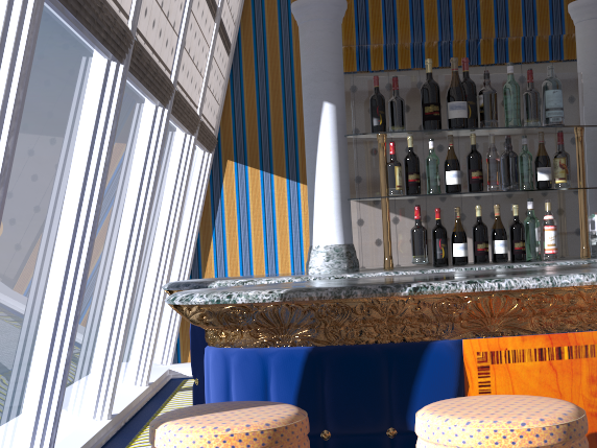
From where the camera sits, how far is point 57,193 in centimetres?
2376

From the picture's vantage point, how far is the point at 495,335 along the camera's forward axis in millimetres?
2572

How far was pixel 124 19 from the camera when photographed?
15.2ft

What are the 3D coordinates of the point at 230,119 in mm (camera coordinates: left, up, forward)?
(681, 1035, 9229)

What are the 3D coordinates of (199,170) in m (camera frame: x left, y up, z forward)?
(0.97, 0.52, 9.11)

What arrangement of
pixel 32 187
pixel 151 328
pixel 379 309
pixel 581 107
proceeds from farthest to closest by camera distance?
pixel 32 187 → pixel 151 328 → pixel 581 107 → pixel 379 309

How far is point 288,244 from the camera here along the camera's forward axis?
920 cm

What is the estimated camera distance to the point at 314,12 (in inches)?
150

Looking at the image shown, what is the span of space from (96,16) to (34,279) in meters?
20.4

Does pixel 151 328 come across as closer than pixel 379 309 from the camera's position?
No

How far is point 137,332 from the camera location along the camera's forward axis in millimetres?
12697

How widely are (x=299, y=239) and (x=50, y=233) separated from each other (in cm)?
1573

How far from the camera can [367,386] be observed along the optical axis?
8.33 feet

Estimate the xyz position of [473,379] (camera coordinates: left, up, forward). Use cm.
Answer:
(-48, -43, 256)

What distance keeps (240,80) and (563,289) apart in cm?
702

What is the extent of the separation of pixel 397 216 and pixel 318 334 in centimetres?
144

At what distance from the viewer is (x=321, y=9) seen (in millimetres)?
3816

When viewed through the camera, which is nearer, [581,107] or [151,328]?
[581,107]

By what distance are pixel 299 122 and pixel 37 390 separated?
16.8 feet

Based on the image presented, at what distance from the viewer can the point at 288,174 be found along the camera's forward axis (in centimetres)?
921

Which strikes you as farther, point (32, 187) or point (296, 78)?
point (32, 187)

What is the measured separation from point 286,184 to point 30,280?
1568 centimetres

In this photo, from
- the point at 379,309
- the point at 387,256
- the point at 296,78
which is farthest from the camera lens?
the point at 296,78
